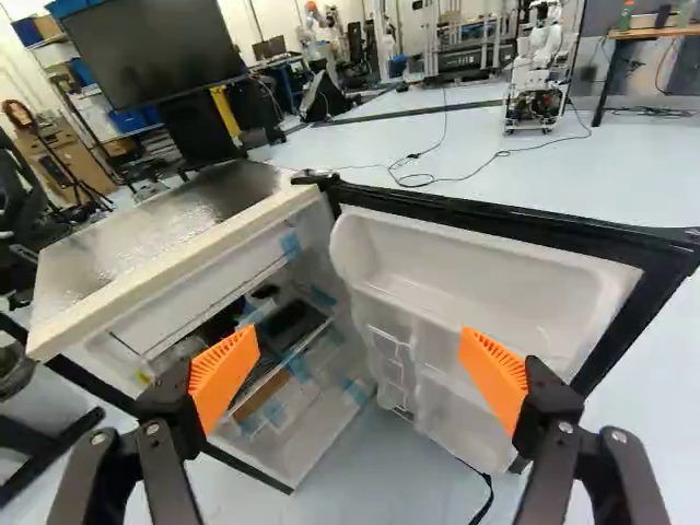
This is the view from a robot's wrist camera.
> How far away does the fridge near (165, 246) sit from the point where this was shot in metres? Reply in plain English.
0.40 metres, roughly.
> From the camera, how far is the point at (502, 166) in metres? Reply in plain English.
About 2.21 metres from the camera.
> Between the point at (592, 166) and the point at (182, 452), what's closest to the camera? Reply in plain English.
Closer: the point at (182, 452)
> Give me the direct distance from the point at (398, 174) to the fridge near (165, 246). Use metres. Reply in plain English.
They're about 2.39 metres apart.
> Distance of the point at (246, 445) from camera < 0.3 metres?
No.
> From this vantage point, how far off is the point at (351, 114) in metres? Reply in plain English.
It's roughly 4.93 metres from the lens.
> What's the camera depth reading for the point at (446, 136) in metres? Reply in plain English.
Roughly 3.07 metres.
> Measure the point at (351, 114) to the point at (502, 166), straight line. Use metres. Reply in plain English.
Best guess: 3.72 metres.
